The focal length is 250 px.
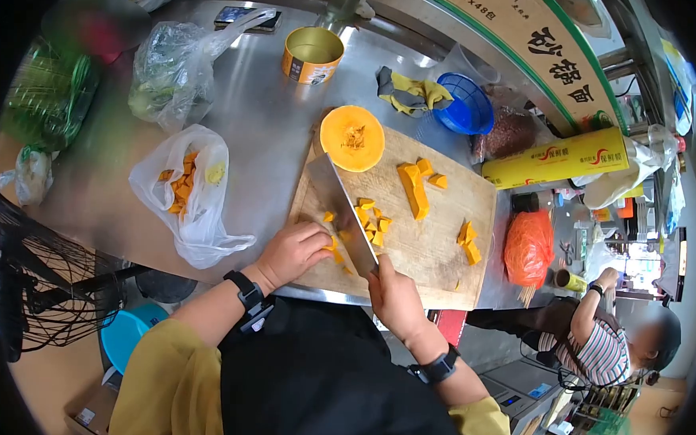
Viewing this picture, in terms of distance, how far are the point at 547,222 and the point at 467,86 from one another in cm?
48.1

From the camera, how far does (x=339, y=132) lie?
0.390m

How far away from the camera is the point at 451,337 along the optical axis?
45.85 inches

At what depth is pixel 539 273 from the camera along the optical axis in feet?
1.812

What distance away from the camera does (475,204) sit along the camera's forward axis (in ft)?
1.785

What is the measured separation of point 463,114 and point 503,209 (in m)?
0.308

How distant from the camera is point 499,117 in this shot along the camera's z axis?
0.528 metres

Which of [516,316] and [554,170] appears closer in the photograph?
[554,170]

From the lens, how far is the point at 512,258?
586 millimetres

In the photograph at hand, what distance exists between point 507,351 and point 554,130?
2.470m

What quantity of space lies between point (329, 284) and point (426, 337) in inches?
7.49

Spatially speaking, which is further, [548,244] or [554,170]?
[548,244]

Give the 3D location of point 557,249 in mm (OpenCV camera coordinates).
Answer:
(972, 135, 816)

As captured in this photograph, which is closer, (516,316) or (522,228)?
(522,228)

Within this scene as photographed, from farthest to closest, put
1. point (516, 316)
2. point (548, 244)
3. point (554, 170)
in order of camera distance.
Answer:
point (516, 316) → point (548, 244) → point (554, 170)

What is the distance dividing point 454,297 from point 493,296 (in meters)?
0.195

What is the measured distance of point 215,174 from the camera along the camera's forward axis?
0.322 m

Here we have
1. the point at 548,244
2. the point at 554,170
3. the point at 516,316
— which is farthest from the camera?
the point at 516,316

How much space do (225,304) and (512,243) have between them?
2.347 feet

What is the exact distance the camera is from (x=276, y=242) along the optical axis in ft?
1.140

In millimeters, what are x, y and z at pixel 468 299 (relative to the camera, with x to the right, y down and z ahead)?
(297, 200, 523)

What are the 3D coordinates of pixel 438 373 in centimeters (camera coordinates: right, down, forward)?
(12.4, 21.2, 26.8)

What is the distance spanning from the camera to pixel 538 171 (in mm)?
434
